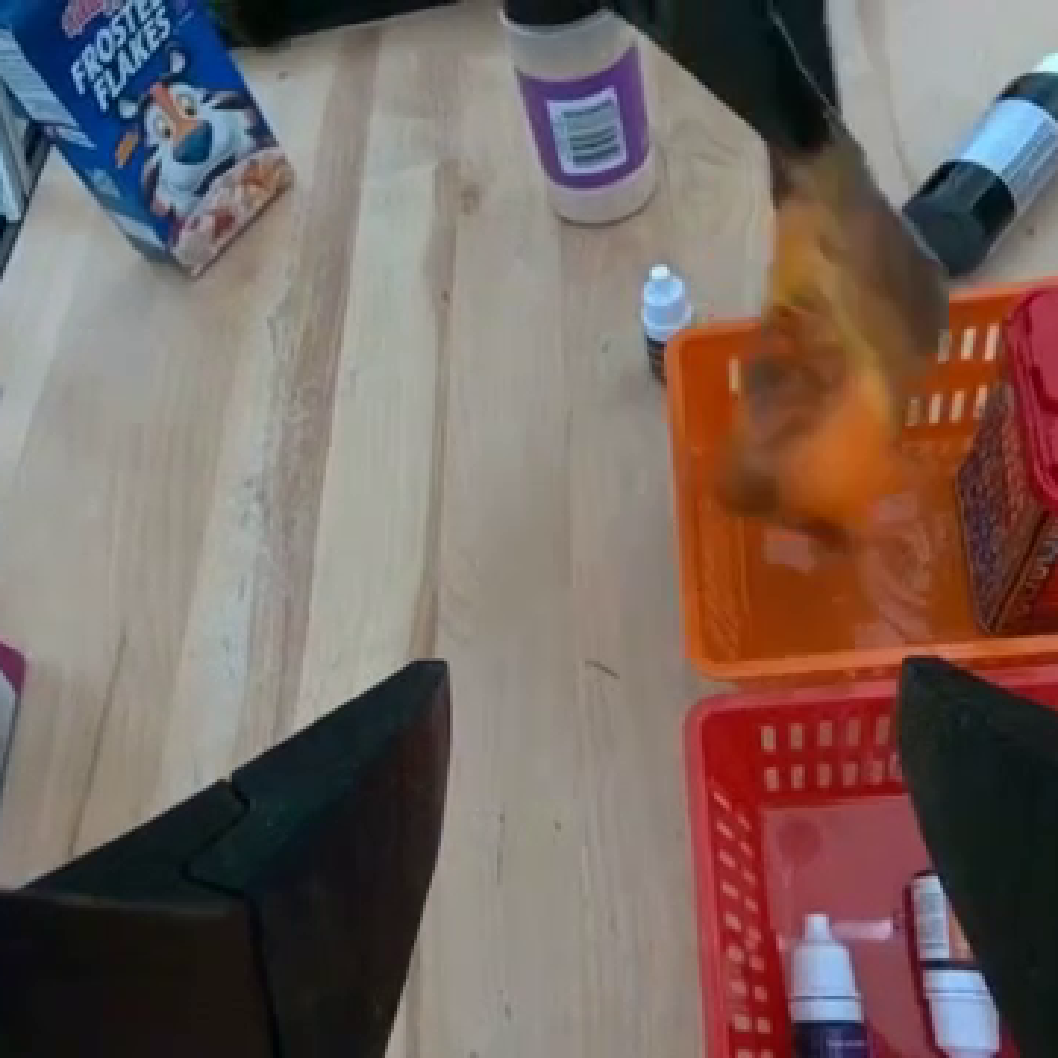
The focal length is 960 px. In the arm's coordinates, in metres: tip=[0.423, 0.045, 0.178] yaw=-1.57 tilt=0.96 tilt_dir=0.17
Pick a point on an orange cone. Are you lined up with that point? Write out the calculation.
Orange cone: pixel (824, 383)
Where the gripper would land if lowered vertically: (762, 943)
Error right in the image ≈ 0.030 m
Error up in the image ≈ 0.106 m
Image right, in the arm's axes = (cos(yaw), sin(yaw)) = (cos(-1.57), sin(-1.57)) = (0.001, -1.000)
Image up, in the arm's axes = (-sin(yaw), cos(yaw)) = (1.000, 0.001)
Move = error right × image right + error up × image up = 0.030 × (0.001, -1.000) + 0.106 × (1.000, 0.001) = (0.106, -0.030) m
New position = tip + move = (0.423, 0.045) + (0.106, -0.030) = (0.529, 0.015) m
Length of the move = √(0.106² + (-0.030)²) = 0.110 m
Lined up (within 0.02 m)? 0.110 ≥ 0.02, so no
